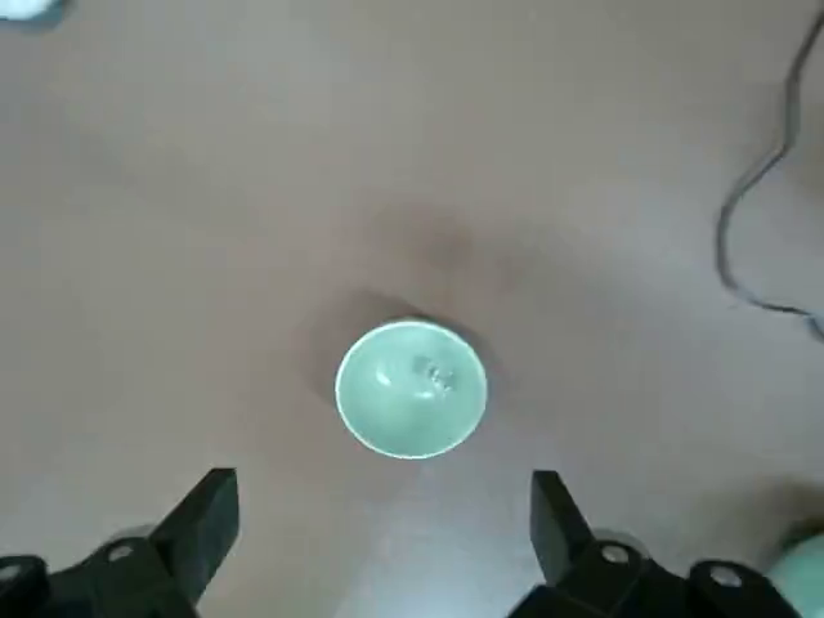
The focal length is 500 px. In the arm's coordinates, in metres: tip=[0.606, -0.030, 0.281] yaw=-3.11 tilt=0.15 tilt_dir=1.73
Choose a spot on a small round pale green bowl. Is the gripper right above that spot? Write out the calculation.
Small round pale green bowl: at (412, 389)
Where the gripper would land: (403, 284)
Offset right in the image ~ 0.007 m
Offset up in the image ~ -0.092 m
Image right, in the arm's axes = (cos(yaw), sin(yaw)) = (cos(-3.11), sin(-3.11)) = (-1.000, -0.032)
Image up, in the arm's axes = (-sin(yaw), cos(yaw)) = (0.032, -1.000)
Move = offset right * image right + offset up * image up = 0.007 * (-1.000, -0.032) + (-0.092) * (0.032, -1.000) = (-0.010, 0.092) m
Goal = tip + move = (0.606, -0.030) + (-0.010, 0.092) = (0.596, 0.062) m
Distance to move = sqrt((-0.010)**2 + 0.092**2) = 0.093 m
Lined up (within 0.02 m)? 0.093 >= 0.02, so no
